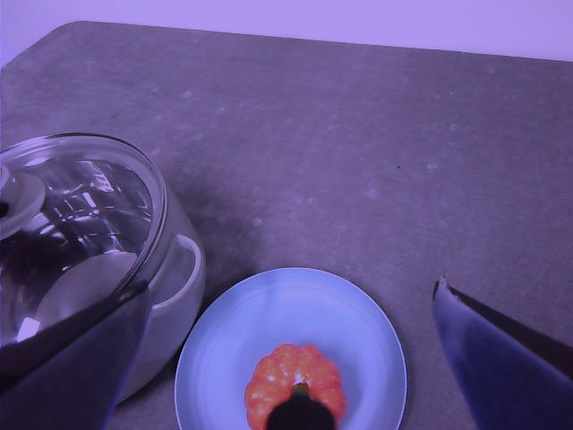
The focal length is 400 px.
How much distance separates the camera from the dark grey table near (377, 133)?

The z-distance from the camera to the dark grey table near (377, 133) is 560 mm.

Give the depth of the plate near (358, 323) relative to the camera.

From the lens, the plate near (358, 323) is about 384 mm away.

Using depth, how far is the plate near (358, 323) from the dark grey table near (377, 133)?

The Euclidean distance from the plate near (358, 323) to the dark grey table near (377, 133) measures 283 mm.

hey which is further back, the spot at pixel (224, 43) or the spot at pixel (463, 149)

Of the two, the spot at pixel (224, 43) and the spot at pixel (463, 149), the farther is the spot at pixel (224, 43).

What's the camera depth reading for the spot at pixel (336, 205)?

The distance from the camera to the spot at pixel (336, 205) is 487 mm.

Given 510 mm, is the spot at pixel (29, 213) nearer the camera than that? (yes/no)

yes

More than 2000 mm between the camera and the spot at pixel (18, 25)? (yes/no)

no

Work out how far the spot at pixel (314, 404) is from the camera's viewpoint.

Judging by eye, the spot at pixel (314, 404) is 128 mm from the camera.

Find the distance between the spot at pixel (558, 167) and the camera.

The range from the camera to the spot at pixel (558, 167) is 487 mm.

